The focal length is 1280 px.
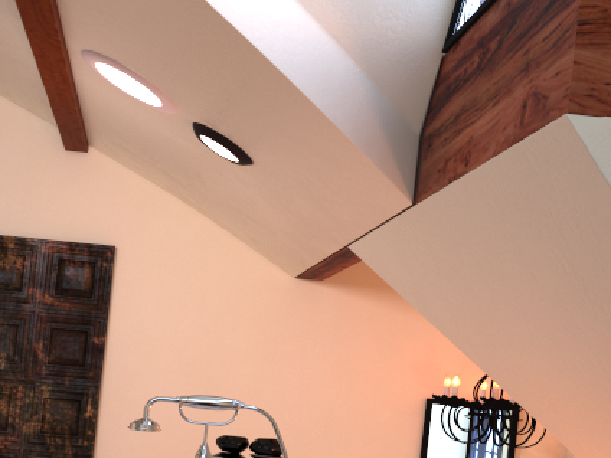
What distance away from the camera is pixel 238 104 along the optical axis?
11.9 ft

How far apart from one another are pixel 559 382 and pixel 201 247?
305cm

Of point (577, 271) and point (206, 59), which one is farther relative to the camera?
point (206, 59)

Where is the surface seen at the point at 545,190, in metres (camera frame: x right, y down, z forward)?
(0.46, -0.07, 2.51)

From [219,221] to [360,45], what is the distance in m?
2.67

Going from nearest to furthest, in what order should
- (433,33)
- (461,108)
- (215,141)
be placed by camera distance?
(461,108) < (433,33) < (215,141)

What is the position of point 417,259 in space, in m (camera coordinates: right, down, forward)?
(0.32, 0.09, 3.70)

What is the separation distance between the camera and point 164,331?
5.86 m

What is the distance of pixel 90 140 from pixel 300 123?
8.39 feet

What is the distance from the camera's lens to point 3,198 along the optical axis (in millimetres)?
5850

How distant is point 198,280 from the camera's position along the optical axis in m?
5.92

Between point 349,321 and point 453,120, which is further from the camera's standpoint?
point 349,321

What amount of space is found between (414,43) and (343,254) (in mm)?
1573

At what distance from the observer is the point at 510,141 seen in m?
2.57

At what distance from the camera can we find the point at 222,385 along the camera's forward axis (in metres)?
5.87

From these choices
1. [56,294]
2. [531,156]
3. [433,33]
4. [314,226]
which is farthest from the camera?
[56,294]

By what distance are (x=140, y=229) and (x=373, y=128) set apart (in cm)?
277

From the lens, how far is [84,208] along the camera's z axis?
19.3ft

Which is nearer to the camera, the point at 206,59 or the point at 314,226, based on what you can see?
the point at 206,59

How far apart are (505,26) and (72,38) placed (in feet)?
5.65

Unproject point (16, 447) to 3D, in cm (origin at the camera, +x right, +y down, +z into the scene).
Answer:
(-131, 98, 566)

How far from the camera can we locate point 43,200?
587 centimetres

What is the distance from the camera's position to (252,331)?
5.92 metres
